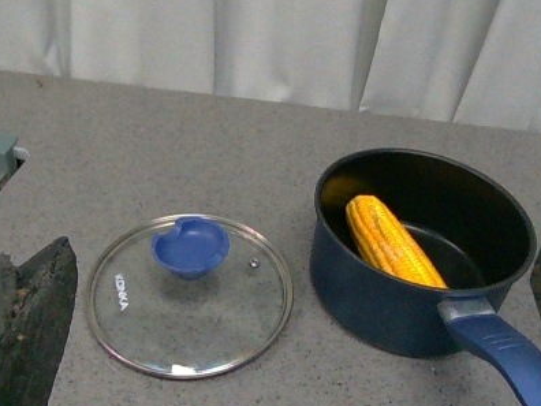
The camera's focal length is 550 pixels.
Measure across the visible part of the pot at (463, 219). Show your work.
Physical size ≈ 12.5 cm
Opposite edges: (438, 356), (528, 219)
Apparent size = sqrt((528 - 438)^2 + (356 - 219)^2) = 164 px
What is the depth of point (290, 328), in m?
0.431
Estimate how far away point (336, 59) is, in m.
0.689
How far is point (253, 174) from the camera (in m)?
0.600
